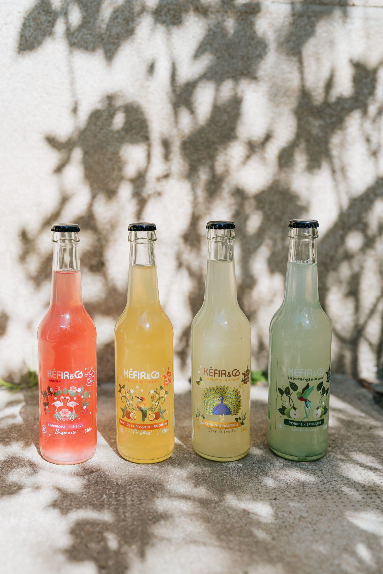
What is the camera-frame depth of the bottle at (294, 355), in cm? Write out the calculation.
Opposite edges: (303, 219), (296, 460)
Physical span parallel to the image plane ≈ 24.5 cm
Span in pixels = √((303 - 296)² + (460 - 219)²) = 241 px
Focal length ≈ 560 px
Distance from the camera = focal length · physical span / span in pixels = 560 · 24.5 / 241 = 56.9 cm
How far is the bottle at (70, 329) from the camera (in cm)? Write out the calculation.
Opposite edges: (67, 224), (67, 465)
Physical span parallel to the image plane ≈ 24.7 cm
Span in pixels = 465 - 224 = 241 px
Distance from the camera = focal length · physical span / span in pixels = 560 · 24.7 / 241 = 57.4 cm
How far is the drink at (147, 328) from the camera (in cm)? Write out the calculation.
Opposite edges: (140, 222), (146, 464)
Physical span parallel to the image plane ≈ 24.8 cm
Span in pixels = √((146 - 140)² + (464 - 222)²) = 242 px
Distance from the camera = focal length · physical span / span in pixels = 560 · 24.8 / 242 = 57.4 cm
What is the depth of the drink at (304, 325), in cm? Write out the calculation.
Opposite edges: (303, 219), (298, 460)
Physical span parallel to the image plane ≈ 24.6 cm
Span in pixels = √((303 - 298)² + (460 - 219)²) = 241 px
Distance from the camera = focal length · physical span / span in pixels = 560 · 24.6 / 241 = 57.2 cm
